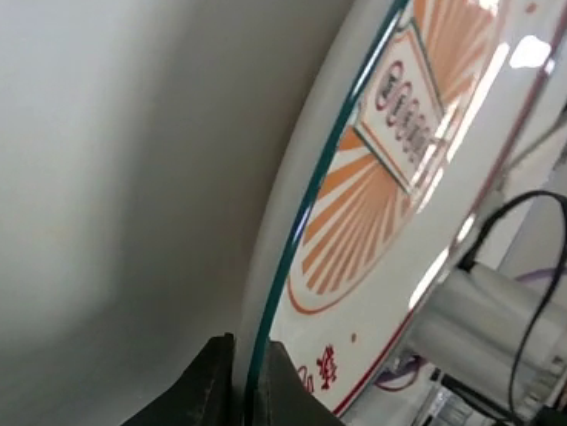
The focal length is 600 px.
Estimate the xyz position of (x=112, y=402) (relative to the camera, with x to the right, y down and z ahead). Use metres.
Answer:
(-0.038, 0.042, 0.129)

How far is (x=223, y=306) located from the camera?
155 millimetres

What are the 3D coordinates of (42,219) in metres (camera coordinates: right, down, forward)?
(-0.035, 0.001, 0.087)

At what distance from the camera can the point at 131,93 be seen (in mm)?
91

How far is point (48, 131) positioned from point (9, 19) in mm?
16

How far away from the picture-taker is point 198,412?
9.1cm

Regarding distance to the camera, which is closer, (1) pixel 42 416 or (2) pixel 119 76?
(2) pixel 119 76

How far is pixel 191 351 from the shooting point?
151 millimetres

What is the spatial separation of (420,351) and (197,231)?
0.25 m

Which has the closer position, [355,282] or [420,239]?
[355,282]

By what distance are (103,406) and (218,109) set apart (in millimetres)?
68

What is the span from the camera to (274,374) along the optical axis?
0.11m

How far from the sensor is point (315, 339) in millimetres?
210

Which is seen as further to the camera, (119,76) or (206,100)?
(206,100)

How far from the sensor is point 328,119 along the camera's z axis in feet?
0.37

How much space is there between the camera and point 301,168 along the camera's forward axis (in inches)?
4.46

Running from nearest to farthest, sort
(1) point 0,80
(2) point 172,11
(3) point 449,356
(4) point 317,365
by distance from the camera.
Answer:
(1) point 0,80 < (2) point 172,11 < (4) point 317,365 < (3) point 449,356

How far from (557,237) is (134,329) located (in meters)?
0.70

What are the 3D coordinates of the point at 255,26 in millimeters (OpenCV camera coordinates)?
(-5, -33, 112)

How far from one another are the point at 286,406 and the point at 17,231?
0.05m

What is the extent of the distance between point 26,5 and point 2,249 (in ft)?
0.11

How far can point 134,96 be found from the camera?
0.302 feet

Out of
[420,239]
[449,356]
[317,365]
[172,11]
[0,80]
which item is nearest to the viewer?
[0,80]
